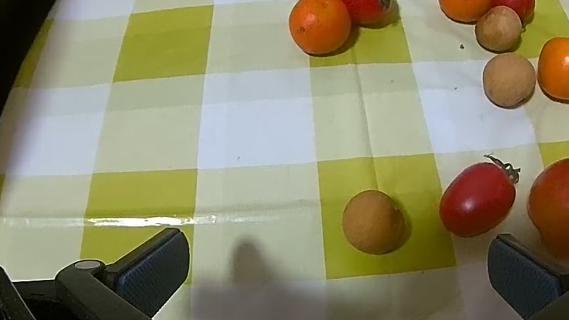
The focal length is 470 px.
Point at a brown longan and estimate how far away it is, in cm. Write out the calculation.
Location: (373, 222)
Edges: (346, 240), (402, 206)
Size in pixels = √((402 - 346)² + (240 - 206)²) = 66 px
Actual size ≈ 2.5 cm
Distance = focal length · actual size / size in pixels = 470 · 2.5 / 66 = 17.8 cm
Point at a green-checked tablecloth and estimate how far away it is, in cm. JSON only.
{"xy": [256, 95], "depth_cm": 23.1}
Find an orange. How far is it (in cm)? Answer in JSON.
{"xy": [320, 24], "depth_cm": 23.0}
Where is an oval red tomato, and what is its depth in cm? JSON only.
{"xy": [476, 199], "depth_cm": 18.0}
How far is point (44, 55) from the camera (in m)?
0.243
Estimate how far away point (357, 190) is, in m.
0.204
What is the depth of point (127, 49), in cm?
24.6
